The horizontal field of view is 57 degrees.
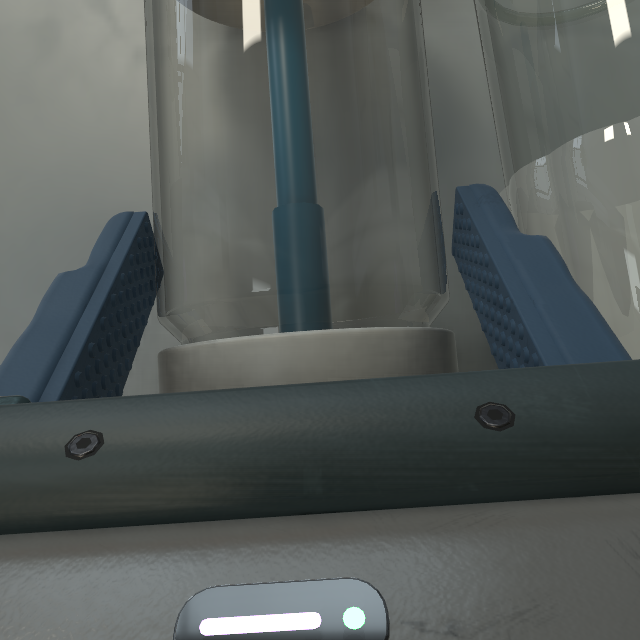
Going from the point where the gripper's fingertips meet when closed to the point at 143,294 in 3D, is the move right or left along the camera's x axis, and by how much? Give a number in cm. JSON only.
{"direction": "left", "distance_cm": 3.9}

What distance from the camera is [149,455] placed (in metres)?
0.071

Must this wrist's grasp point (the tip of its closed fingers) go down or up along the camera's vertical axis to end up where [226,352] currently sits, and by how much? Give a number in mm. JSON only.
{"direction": "down", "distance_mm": 31}

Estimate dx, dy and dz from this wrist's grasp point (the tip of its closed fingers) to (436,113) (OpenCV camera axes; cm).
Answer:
(4.4, -4.5, 3.7)

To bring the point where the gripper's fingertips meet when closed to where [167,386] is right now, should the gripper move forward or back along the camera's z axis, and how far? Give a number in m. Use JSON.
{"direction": "back", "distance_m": 0.029}

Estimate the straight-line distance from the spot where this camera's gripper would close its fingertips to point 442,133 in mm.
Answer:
69

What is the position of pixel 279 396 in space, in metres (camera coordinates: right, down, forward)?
(-0.005, 0.010, 0.077)

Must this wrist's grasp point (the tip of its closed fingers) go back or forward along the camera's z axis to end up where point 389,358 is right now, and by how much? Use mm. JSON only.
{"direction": "back", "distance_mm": 41}

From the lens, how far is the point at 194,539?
0.199 ft

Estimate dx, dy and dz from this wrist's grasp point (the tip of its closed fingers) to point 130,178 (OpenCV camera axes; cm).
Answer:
(-6.0, -2.4, 3.8)

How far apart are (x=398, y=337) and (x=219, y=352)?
0.121ft

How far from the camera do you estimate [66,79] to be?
205mm

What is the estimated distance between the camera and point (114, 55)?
8.10 inches

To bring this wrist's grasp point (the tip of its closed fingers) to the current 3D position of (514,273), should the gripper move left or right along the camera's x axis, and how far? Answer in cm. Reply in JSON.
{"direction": "right", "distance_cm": 4.4}

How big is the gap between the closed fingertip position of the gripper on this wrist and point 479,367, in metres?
0.073

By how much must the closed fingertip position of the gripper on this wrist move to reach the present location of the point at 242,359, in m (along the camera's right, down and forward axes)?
(-0.011, 0.032, -0.043)

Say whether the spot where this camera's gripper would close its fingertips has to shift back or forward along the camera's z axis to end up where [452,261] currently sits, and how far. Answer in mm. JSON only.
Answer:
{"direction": "forward", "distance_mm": 31}

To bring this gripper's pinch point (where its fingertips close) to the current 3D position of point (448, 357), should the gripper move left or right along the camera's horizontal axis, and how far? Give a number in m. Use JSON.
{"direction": "right", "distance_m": 0.034}

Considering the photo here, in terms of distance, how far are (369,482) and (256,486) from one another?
0.013m
